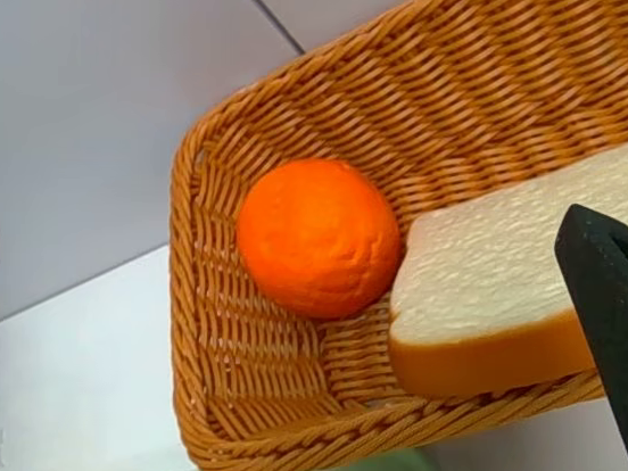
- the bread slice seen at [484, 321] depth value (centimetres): 23.9
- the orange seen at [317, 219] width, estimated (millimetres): 70
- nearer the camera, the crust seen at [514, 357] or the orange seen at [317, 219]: crust
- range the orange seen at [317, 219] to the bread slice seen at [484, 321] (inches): 4.1
